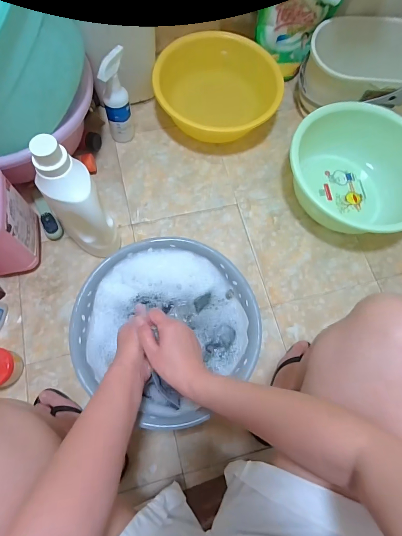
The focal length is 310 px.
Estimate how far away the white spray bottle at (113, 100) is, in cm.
72.3
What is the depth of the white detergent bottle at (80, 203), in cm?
60.6
